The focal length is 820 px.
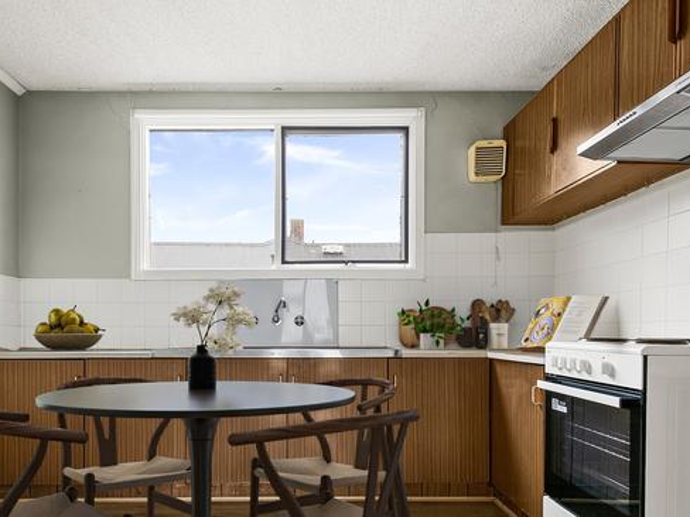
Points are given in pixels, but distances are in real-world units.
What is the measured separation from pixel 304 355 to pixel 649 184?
1.96 meters

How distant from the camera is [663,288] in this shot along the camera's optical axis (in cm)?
365

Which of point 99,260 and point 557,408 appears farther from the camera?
point 99,260

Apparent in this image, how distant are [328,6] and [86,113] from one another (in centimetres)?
207

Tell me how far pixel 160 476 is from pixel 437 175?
2942 mm

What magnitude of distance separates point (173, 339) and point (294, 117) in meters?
1.57

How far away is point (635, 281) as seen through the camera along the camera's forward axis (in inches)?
155

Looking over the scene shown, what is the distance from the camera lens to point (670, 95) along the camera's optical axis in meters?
2.44

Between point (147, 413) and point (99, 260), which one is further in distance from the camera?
point (99, 260)

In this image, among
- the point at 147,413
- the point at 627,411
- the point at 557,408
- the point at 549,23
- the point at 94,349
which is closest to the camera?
the point at 147,413

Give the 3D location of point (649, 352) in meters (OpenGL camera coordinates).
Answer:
(0.91, -0.28, -2.47)

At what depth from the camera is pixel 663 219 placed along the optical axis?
367 centimetres

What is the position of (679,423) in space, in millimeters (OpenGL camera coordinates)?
(996, -491, -2454)

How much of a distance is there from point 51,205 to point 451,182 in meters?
2.50

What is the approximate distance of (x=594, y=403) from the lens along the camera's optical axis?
2880mm

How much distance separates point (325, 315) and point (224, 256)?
2.46 feet

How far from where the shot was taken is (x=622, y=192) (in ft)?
13.2

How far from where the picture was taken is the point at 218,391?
8.58 feet

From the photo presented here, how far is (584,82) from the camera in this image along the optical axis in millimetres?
3558

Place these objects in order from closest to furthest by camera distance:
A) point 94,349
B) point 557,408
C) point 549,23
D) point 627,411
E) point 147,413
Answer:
point 147,413 < point 627,411 < point 557,408 < point 549,23 < point 94,349

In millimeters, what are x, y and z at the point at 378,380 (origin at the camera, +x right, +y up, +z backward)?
(131, -482, -3231)

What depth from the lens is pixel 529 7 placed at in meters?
3.75

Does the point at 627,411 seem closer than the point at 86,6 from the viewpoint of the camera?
Yes
